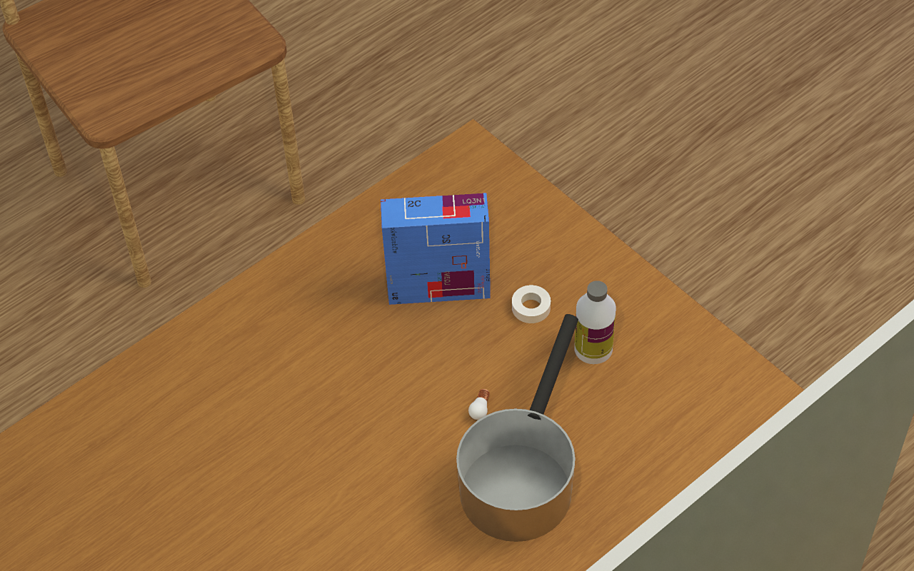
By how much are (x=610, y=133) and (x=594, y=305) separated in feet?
4.258

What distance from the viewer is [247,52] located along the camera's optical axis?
3355mm

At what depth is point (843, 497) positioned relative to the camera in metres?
2.483

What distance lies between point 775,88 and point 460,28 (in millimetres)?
743

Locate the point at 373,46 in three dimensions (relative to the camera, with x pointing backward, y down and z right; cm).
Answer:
(-400.5, -55.7, -19.3)

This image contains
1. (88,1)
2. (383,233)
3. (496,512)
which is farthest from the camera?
(88,1)

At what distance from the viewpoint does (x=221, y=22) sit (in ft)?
11.179

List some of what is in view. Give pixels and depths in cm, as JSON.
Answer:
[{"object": "box", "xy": [436, 248], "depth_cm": 265.2}, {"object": "pot", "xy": [520, 462], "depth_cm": 257.1}]

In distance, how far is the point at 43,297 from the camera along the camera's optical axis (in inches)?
141.04

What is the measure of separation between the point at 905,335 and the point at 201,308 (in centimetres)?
113.3

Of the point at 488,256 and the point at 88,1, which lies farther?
the point at 88,1

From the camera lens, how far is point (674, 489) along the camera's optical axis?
100.04 inches

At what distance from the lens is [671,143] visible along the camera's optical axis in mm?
3796

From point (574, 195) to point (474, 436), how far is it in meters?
1.278

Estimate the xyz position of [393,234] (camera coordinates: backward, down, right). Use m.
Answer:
(-2.620, -0.078, -0.096)

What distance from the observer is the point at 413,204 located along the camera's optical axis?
2.632 m

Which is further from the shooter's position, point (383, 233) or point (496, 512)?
point (383, 233)

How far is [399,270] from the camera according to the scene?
2692mm
